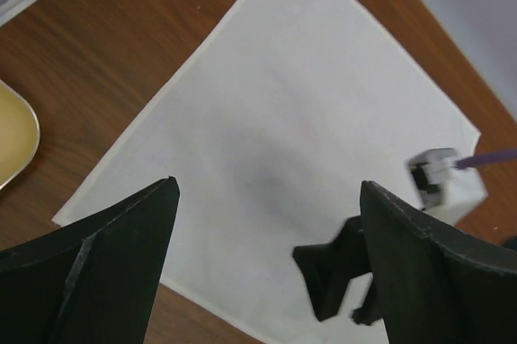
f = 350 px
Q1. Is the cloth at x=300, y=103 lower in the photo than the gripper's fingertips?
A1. no

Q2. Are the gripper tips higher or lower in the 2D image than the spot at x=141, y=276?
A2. higher

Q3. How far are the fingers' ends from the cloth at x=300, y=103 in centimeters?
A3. 36.6 cm

